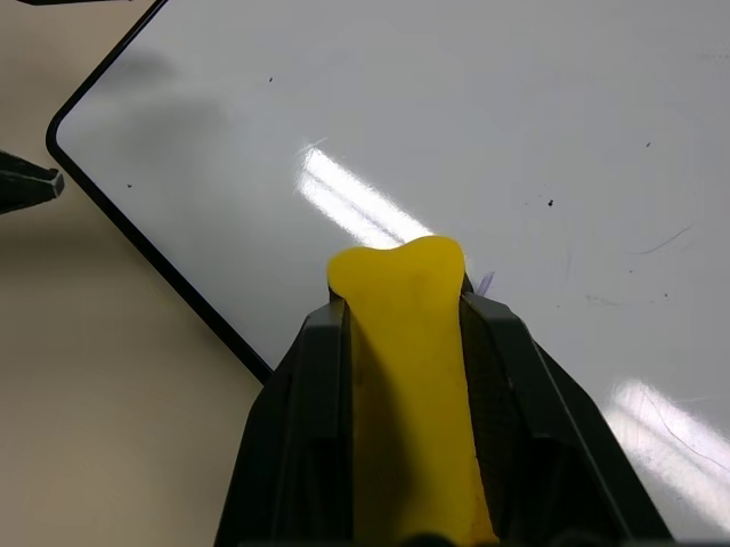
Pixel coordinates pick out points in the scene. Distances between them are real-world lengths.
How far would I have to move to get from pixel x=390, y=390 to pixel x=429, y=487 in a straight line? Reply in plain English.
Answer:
Best guess: 0.019 metres.
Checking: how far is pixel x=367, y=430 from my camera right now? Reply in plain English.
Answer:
Somewhere near 0.089 metres.
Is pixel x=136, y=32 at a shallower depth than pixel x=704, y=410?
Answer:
No.
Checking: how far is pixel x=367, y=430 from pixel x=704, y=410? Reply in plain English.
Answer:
Roughly 0.072 metres in a straight line.
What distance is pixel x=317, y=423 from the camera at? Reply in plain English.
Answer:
Maybe 0.063 metres.
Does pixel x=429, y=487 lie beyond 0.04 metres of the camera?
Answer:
Yes.
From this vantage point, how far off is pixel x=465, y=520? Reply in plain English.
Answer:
Maybe 0.080 metres.
